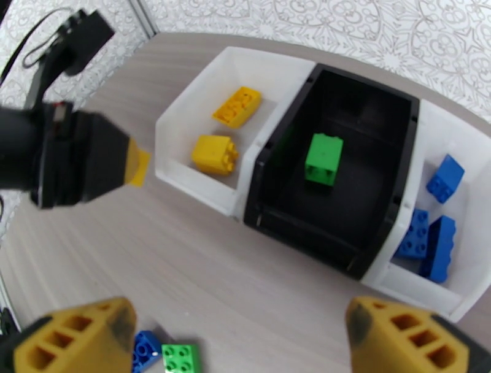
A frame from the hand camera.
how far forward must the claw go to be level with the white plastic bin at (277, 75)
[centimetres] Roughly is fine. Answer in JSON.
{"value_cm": 26}
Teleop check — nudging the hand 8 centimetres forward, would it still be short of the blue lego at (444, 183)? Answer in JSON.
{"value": true}
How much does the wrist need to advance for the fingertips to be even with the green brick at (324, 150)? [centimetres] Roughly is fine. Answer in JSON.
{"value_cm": 18}
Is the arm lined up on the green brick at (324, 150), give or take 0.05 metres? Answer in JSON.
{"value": false}
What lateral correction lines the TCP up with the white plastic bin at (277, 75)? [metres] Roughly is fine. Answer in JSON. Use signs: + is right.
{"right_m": 0.04}
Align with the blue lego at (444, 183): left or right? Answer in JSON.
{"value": "right"}
